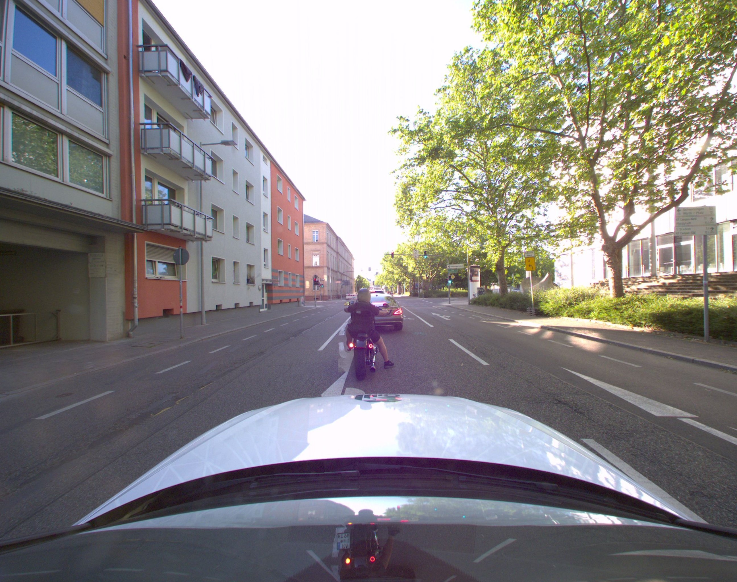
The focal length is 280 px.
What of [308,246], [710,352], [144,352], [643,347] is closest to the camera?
[710,352]

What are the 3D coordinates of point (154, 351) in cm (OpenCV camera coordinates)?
(-633, 177, 794)

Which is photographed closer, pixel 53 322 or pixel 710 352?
pixel 710 352

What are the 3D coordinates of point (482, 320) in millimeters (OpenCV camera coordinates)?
(5592, 1558, 14102)

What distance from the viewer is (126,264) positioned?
31.2 ft

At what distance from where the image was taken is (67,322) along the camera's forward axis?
905cm

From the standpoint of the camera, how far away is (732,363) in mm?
5359

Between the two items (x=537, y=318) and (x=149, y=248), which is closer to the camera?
(x=149, y=248)

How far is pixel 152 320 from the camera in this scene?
10.6 meters

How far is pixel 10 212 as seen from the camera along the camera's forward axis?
6545mm

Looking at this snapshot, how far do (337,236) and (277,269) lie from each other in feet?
122

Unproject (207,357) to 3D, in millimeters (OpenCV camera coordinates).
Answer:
(-4169, 1697, 6922)

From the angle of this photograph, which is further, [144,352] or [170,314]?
[170,314]

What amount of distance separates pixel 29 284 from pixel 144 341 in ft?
13.8

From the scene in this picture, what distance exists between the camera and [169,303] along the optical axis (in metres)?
11.3

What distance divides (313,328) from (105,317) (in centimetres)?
684

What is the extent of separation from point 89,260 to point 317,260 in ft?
151

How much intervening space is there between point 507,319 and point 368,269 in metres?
38.9

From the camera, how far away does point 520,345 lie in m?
7.49

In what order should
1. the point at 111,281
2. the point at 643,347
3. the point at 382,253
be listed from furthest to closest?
the point at 382,253 → the point at 111,281 → the point at 643,347

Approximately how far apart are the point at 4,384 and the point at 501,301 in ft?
71.0

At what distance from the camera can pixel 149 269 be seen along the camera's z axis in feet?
35.7

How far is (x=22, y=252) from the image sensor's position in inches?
358
